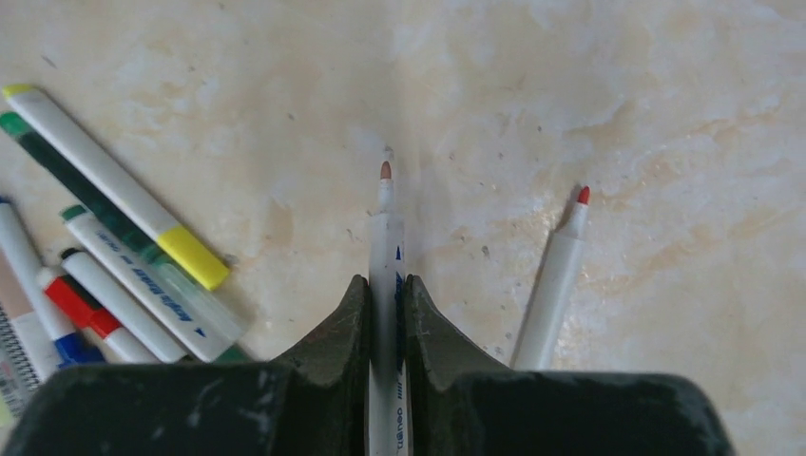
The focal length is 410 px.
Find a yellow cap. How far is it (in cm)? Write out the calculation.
Pixel: (180, 244)
Edge pixels: (166, 231), (221, 282)
Apparent size = √((221 − 166)² + (282 − 231)²) = 75 px
True size ≈ 3.1 cm
Distance from the camera = focal length × true size ÷ apparent size = 410 × 3.1 ÷ 75 = 16.9 cm
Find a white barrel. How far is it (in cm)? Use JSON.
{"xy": [85, 270], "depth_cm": 18.0}
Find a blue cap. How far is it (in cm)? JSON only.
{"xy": [76, 353], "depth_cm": 18.5}
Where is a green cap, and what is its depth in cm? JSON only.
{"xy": [15, 127], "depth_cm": 17.7}
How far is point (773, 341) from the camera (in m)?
0.161
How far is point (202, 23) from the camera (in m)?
0.171
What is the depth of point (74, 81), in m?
0.180
